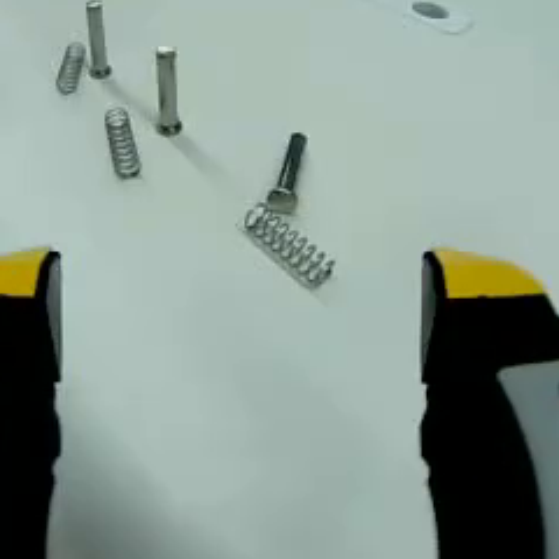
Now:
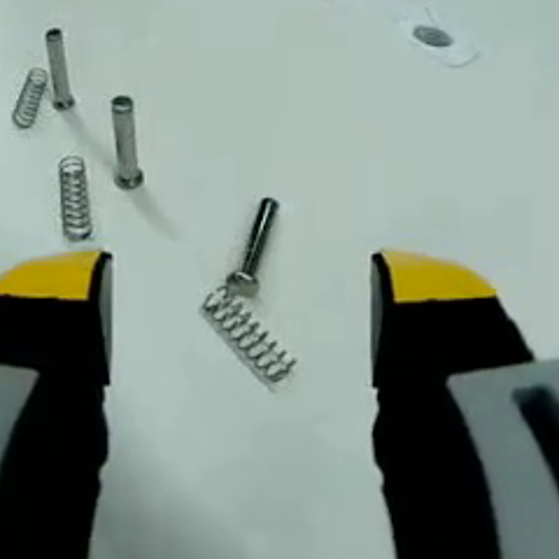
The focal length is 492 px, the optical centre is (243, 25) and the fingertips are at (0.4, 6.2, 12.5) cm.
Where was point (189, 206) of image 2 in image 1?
[226, 145]
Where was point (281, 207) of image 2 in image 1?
[308, 141]
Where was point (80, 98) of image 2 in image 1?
[115, 68]
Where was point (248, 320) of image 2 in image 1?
[286, 233]
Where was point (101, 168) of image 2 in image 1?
[142, 121]
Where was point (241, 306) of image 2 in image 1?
[279, 222]
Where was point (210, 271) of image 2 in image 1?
[249, 195]
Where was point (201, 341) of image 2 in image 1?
[242, 254]
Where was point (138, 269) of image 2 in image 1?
[183, 198]
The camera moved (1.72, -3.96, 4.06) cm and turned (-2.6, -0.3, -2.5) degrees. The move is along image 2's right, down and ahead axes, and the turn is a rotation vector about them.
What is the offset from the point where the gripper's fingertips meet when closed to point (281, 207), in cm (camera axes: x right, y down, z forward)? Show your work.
Same point in image 1: (308, 141)
Lens distortion: small
With the camera's turn undone = (308, 141) rotated by (2.6, 0.3, 2.5) degrees = (305, 120)
Parallax in y = 120 − 207 = -87 px
Pixels from centre = 120 − 25 = 95 px
Depth = (focal length × move down − pixels from centre × move ahead) / parallax = (492 × (-3.96) − 95 × 4.06) / (-87) = (-1948.32 − 385.7) / (-87) = -2334.02 / (-87) = 26.8 cm
Right of the camera ≈ 2.2 cm
Down from the camera ≈ 10.5 cm
Offset = (right, down, depth) − fingertips = (2.2, 10.5, 26.8) − (0.4, 6.2, 12.5) = (1.8, 4.3, 14.3) cm
Between the fingers? no
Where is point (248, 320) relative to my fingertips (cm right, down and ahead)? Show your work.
Same point in image 1: (286, 233)
Lens distortion: too large to triangulate
Depth by eye ≈ 19.8 cm
Right of the camera ≈ 0.2 cm
Down from the camera ≈ 13.6 cm
Offset = (right, down, depth) − fingertips = (0.2, 13.6, 19.8) − (0.4, 6.2, 12.5) = (-0.2, 7.4, 7.3) cm
Between the fingers? no
